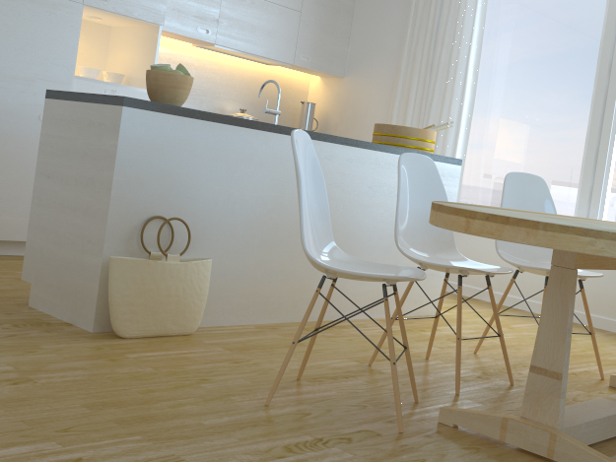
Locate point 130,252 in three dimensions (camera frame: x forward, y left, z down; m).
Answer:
(3.61, 0.72, 0.09)

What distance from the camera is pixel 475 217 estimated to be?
92.6 inches

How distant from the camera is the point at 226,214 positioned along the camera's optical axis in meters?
3.94

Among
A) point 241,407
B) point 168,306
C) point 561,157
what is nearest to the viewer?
point 241,407

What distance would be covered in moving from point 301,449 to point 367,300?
234cm

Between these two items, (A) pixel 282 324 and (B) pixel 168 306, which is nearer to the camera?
(B) pixel 168 306

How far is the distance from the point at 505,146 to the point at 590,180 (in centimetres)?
74

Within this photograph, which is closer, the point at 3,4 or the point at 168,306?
the point at 168,306

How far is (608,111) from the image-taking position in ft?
18.7

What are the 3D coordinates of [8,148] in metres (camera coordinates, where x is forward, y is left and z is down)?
(5.07, 1.72, -0.48)

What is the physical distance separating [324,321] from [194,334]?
3.06 feet

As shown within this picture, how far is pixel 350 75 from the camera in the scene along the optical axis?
284 inches

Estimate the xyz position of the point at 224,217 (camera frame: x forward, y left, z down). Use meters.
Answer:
(3.93, 0.37, -0.06)

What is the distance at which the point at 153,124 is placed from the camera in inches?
141

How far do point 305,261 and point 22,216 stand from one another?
188 centimetres

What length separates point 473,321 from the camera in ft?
17.0

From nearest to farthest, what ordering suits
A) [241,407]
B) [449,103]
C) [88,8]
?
[241,407] → [88,8] → [449,103]

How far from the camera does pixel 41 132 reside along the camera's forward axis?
153 inches

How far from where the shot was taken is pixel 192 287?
3.68 m

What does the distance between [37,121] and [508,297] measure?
3320mm

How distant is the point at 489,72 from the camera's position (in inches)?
252

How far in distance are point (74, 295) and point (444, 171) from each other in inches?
92.6

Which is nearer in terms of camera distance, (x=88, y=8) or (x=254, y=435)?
(x=254, y=435)
